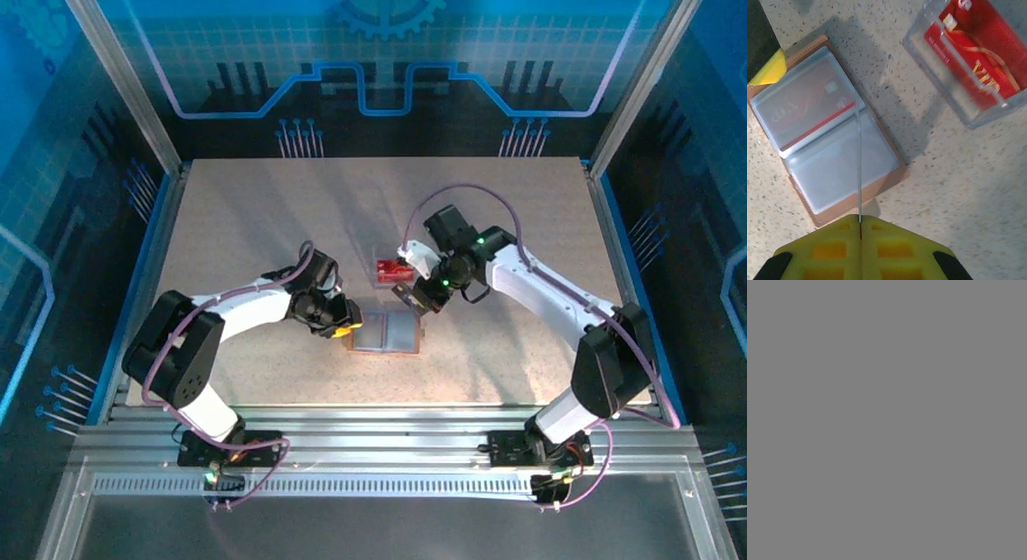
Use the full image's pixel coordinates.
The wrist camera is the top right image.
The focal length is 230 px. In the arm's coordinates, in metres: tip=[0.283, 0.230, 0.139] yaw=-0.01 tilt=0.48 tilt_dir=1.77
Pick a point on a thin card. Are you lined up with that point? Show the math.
Thin card: at (810, 108)
Going straight down, the gripper lands at: (875, 181)
Gap right in the image ~ -0.060 m
Gap up in the image ~ 0.068 m
Image right, in the arm's axes = (cos(yaw), sin(yaw)) = (cos(-0.01), sin(-0.01)) = (1.000, -0.010)
Image up, in the arm's axes = (-sin(yaw), cos(yaw)) = (0.010, 1.000)
Move = gap right * image right + gap up * image up = -0.060 * (1.000, -0.010) + 0.068 * (0.010, 1.000) = (-0.059, 0.069) m
New position = tip + move = (0.283, 0.230) + (-0.059, 0.069) = (0.224, 0.299) m
Length of the move = sqrt((-0.059)**2 + 0.069**2) = 0.091 m
Lined up (within 0.02 m)? 0.091 >= 0.02, so no
